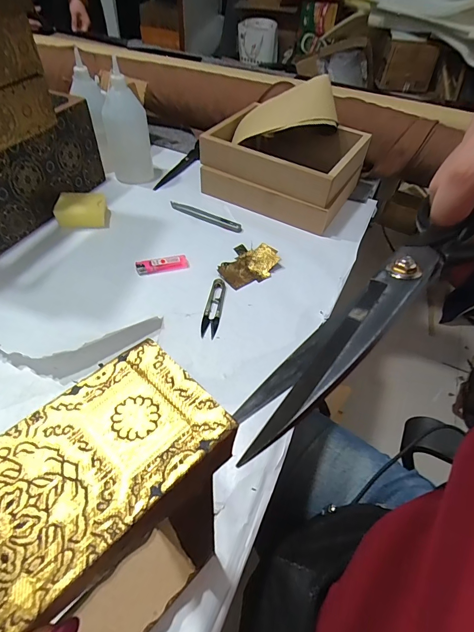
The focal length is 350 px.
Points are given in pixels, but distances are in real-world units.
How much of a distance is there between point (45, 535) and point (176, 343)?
0.355 meters

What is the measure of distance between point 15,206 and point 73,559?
56.7 cm

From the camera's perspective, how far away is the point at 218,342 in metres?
0.454

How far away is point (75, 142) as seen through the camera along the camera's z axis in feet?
1.925

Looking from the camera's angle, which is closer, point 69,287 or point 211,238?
point 69,287

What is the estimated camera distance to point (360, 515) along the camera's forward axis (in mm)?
405

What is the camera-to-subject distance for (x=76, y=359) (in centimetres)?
42.0

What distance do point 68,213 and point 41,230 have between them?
54 millimetres

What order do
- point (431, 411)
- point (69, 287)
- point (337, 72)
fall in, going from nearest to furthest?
1. point (69, 287)
2. point (431, 411)
3. point (337, 72)

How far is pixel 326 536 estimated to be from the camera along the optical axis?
39.1 cm

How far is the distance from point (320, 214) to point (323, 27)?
1.835 metres

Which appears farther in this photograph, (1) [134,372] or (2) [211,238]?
(2) [211,238]

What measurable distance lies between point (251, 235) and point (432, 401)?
103.9cm

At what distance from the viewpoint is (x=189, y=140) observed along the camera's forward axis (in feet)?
2.641

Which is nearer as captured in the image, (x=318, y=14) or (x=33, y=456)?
(x=33, y=456)

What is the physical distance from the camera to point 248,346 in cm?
45.3

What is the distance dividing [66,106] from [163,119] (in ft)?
1.007

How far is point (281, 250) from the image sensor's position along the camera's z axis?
0.566 m

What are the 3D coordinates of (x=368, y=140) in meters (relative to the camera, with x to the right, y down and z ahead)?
(0.236, -0.314, 0.630)

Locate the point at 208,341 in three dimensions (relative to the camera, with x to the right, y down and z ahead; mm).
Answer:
(-37, 33, 454)

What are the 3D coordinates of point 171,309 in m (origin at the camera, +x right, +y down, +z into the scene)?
(-0.091, -0.009, 0.486)

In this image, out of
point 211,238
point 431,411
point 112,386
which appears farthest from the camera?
point 431,411

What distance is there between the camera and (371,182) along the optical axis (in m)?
0.735
